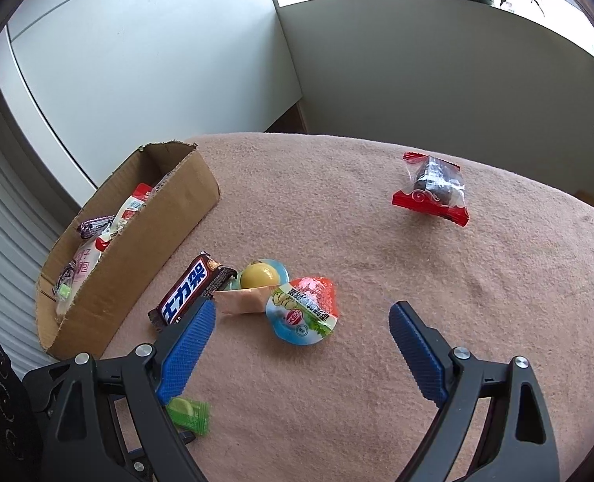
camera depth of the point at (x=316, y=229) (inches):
7.3
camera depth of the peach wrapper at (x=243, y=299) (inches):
5.9
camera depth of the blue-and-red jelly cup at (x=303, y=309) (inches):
5.3
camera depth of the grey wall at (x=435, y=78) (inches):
16.5
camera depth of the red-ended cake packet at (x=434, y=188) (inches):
5.5
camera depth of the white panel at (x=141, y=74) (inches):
10.4
